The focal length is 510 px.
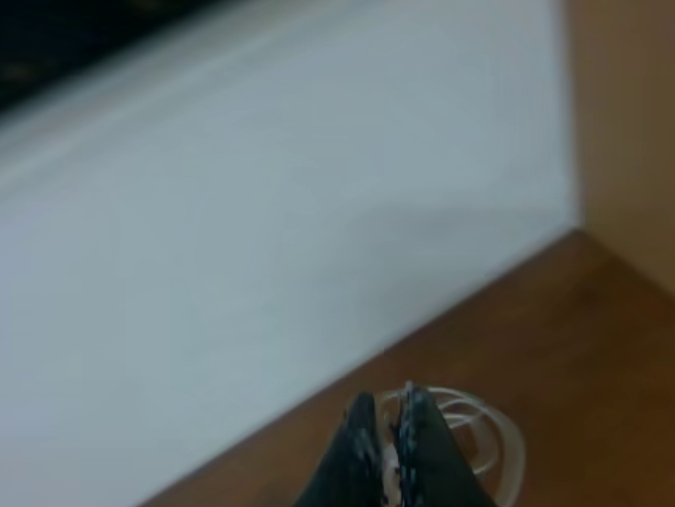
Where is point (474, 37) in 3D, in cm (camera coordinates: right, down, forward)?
(12.0, -18.9, 43.7)

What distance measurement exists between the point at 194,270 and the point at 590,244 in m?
0.447

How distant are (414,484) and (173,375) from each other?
0.474 metres

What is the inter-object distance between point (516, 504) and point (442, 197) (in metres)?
0.294

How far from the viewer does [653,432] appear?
0.425m

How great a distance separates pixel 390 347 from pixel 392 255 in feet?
0.392

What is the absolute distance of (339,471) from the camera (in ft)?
0.226

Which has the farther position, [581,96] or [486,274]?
[486,274]

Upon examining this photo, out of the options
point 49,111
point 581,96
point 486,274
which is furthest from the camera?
point 486,274

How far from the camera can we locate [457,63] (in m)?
0.444

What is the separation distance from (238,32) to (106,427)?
1.237 ft

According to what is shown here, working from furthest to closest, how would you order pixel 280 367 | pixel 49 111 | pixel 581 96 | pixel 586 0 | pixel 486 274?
pixel 486 274 → pixel 280 367 → pixel 581 96 → pixel 586 0 → pixel 49 111

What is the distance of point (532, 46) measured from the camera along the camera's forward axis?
1.527ft

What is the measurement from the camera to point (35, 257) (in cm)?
39.0

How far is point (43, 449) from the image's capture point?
0.482 metres

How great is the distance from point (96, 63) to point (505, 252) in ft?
1.517

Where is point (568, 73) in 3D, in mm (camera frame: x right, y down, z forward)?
(223, -173, 473)

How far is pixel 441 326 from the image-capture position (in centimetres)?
58.4

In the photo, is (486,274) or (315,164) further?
(486,274)

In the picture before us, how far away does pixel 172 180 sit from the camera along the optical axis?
40.1cm

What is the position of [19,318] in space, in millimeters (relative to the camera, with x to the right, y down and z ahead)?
(-242, 50, 409)

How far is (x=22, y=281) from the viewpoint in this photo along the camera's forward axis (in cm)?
39.6

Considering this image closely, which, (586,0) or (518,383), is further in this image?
(518,383)
